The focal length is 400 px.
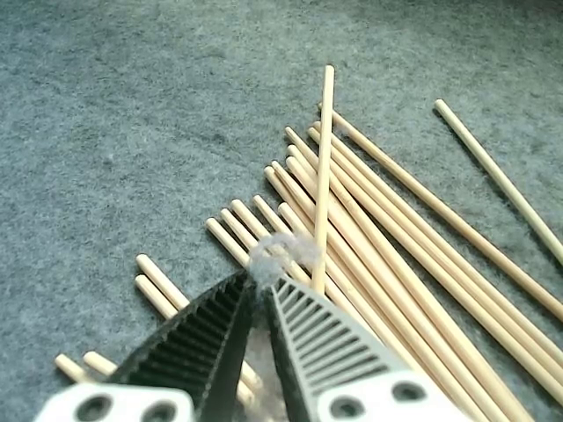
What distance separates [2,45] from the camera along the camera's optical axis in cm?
25.7

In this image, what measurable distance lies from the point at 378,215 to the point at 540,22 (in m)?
0.210

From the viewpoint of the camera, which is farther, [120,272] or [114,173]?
[114,173]

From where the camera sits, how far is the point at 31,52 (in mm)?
254

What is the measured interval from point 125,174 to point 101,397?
0.506 ft

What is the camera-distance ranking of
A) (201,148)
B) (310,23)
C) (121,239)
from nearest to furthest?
(121,239) < (201,148) < (310,23)

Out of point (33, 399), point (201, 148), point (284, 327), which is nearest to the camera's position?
point (284, 327)

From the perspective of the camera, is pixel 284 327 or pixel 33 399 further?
pixel 33 399

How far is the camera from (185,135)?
22.3cm

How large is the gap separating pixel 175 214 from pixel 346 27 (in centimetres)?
17.5

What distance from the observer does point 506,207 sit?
20.3 centimetres

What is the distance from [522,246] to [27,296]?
0.231 metres

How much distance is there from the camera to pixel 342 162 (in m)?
0.209

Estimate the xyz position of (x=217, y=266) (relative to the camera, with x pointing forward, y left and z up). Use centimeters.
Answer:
(18.5, 2.9, -2.6)

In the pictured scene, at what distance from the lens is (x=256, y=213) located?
19.9 cm

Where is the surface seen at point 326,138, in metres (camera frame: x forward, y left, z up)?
(0.194, -0.022, 0.036)

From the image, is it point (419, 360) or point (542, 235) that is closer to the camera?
point (419, 360)

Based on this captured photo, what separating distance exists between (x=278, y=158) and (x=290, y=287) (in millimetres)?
107

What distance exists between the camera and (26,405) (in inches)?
6.14

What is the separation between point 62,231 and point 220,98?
0.370 ft

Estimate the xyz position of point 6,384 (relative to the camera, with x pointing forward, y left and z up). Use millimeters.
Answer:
(159, 111, -70)

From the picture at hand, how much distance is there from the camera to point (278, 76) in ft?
0.810

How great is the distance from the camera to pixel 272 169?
205 mm
